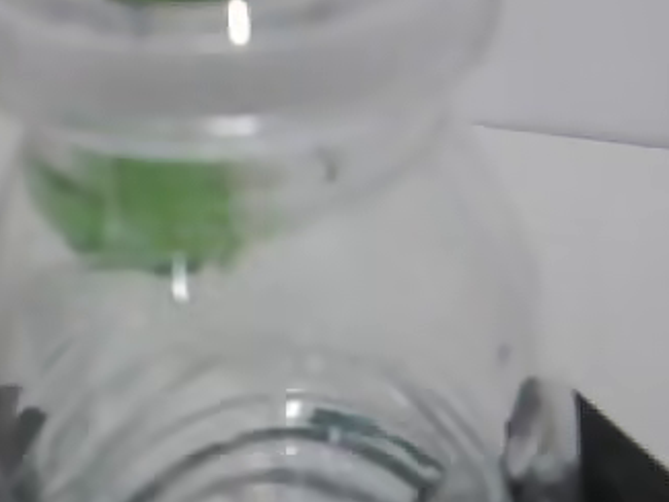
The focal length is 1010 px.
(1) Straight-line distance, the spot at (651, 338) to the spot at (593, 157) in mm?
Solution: A straight line from the spot at (651, 338) to the spot at (593, 157) would be 85 mm long.
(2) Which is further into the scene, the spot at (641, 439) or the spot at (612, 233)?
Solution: Of the spot at (641, 439) and the spot at (612, 233), the more distant from the viewpoint is the spot at (612, 233).
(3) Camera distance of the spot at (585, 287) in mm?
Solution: The z-distance from the camera to the spot at (585, 287) is 315 mm.
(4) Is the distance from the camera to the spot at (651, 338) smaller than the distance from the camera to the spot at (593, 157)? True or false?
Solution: True
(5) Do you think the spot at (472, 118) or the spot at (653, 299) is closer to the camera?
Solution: Weighing the spot at (472, 118) against the spot at (653, 299) for camera distance, the nearer is the spot at (653, 299).
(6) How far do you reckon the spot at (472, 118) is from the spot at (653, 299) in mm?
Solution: The segment joining the spot at (472, 118) and the spot at (653, 299) has a length of 105 mm.
